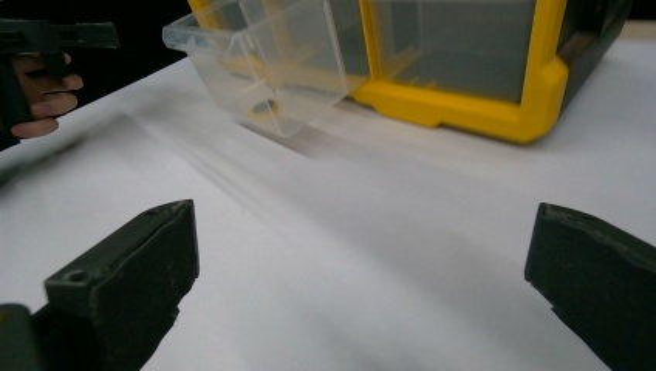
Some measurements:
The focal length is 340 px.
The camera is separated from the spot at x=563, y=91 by 7.6 inches.
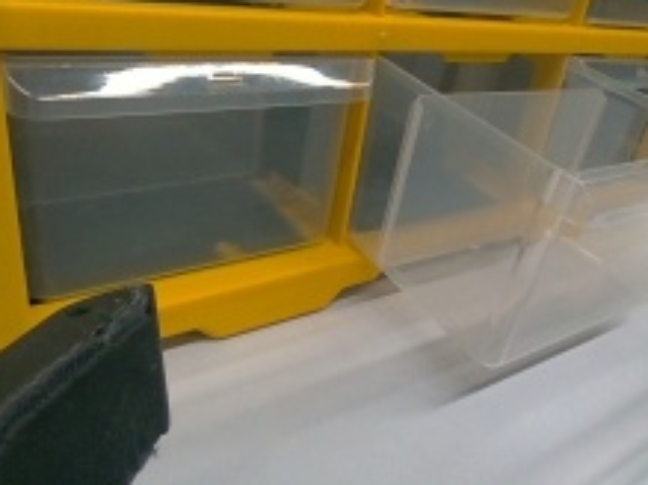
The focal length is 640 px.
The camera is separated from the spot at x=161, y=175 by 8.6 inches.
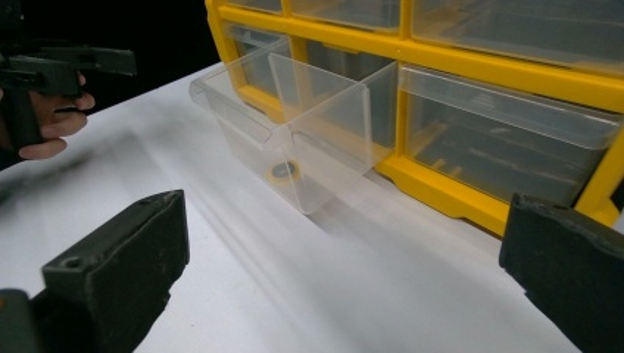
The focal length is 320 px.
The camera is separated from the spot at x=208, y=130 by 15.5 inches.
